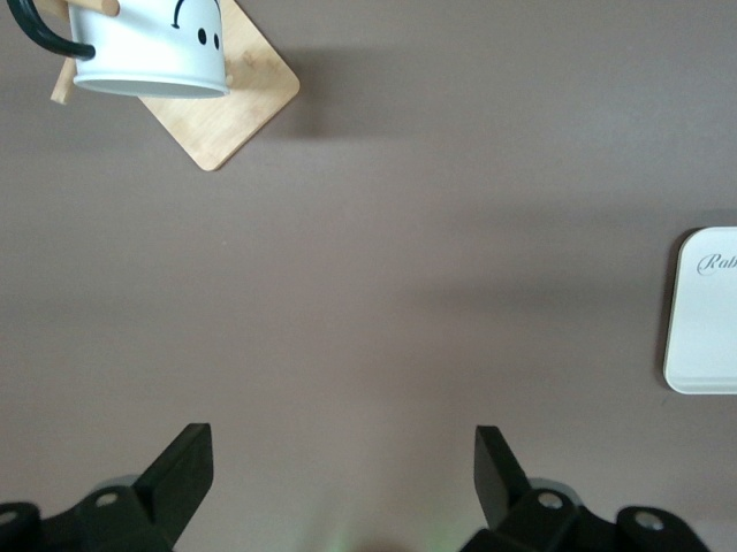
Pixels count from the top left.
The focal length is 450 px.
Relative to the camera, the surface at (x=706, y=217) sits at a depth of 54.3cm.
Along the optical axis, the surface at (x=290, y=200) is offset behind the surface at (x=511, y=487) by 44.9cm.
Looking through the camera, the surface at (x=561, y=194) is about 54.5cm away.
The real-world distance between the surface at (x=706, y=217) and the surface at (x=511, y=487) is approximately 58.4cm.
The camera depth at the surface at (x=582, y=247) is 55.9cm.
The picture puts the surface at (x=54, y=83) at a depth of 54.3cm.
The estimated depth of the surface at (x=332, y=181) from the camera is 55.5cm.
